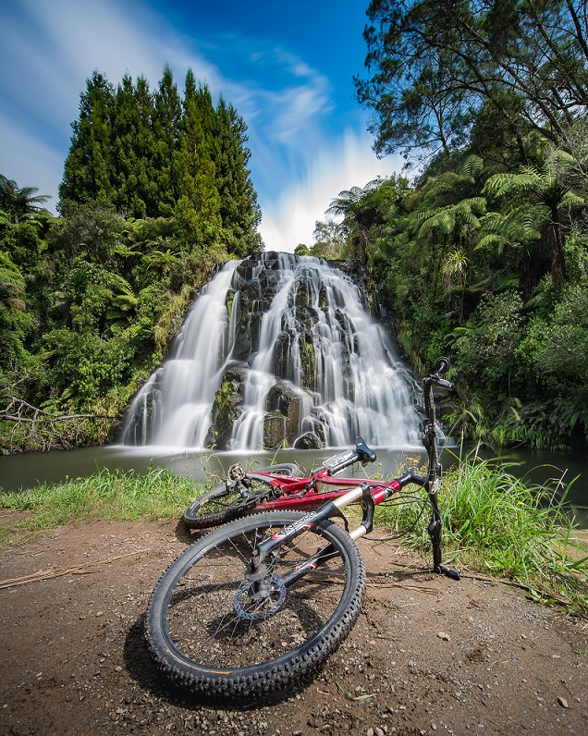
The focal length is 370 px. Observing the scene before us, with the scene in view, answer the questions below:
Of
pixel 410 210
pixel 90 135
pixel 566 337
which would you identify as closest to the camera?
pixel 566 337

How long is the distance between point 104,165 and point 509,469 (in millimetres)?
27098

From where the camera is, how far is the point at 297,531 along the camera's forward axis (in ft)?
6.31

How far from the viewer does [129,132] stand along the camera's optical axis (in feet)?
81.6

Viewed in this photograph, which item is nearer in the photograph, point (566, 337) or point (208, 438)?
point (566, 337)

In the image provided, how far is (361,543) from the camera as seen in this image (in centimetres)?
310

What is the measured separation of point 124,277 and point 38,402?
7428 mm

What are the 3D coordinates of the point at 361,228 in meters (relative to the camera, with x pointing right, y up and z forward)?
(3.83, 7.83, 20.81)

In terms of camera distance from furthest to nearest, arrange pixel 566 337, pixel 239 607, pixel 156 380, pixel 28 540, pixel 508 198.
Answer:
pixel 156 380 > pixel 508 198 > pixel 566 337 > pixel 28 540 > pixel 239 607

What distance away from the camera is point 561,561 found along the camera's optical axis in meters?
2.57

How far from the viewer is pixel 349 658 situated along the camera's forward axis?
1.71m

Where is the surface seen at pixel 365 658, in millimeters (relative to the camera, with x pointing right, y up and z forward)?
(331, -1344, 1709)

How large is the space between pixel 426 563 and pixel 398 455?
21.5 ft

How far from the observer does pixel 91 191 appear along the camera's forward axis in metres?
23.5

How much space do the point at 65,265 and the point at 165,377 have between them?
953 cm

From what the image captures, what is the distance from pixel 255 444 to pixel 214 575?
8.35 meters

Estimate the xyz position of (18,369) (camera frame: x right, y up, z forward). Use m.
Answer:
(-11.10, -0.06, 14.91)

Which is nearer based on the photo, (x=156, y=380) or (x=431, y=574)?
(x=431, y=574)

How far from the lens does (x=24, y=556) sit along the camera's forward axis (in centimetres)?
302

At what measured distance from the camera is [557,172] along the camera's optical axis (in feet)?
28.2

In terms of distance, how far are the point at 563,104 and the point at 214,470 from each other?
48.5 ft

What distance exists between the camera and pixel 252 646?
69.3 inches
